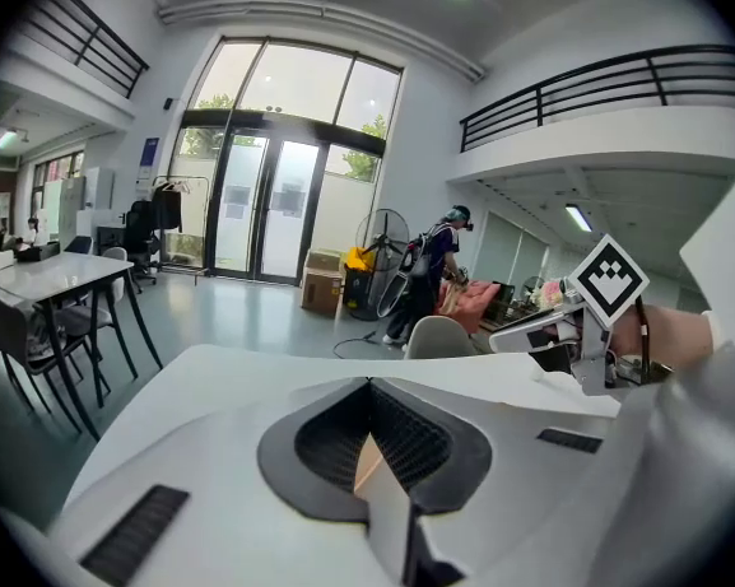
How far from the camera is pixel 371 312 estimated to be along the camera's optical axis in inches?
111.92

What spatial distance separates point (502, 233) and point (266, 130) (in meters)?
4.968

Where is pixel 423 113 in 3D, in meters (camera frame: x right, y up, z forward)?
(0.959, 3.090, 2.460)

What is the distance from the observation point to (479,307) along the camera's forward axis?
5.898 ft

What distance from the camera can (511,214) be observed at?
3511 mm

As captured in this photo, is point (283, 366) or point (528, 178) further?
point (528, 178)

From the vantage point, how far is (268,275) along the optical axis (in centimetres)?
301.7

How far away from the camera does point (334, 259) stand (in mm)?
2773

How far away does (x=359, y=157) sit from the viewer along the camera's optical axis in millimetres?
2785

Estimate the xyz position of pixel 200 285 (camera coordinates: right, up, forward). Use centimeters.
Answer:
(-241.8, 8.1, 228.9)

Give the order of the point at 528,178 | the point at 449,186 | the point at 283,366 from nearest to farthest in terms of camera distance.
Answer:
1. the point at 283,366
2. the point at 528,178
3. the point at 449,186

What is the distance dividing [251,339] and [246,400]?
162.7 centimetres

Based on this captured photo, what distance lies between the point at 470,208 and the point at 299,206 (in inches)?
122.57

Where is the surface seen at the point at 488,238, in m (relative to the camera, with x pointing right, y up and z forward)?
(2.577, 1.147, 3.580)

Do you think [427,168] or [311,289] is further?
[427,168]

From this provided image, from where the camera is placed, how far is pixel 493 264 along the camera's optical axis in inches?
150.39

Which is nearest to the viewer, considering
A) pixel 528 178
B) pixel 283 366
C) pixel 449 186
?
pixel 283 366

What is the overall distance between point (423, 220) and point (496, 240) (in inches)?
76.84

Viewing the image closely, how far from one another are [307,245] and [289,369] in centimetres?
292.4

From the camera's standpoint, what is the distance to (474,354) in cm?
74.9

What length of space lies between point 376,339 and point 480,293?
1.278 metres

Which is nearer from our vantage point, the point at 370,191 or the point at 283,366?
the point at 283,366

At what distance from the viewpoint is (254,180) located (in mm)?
2456
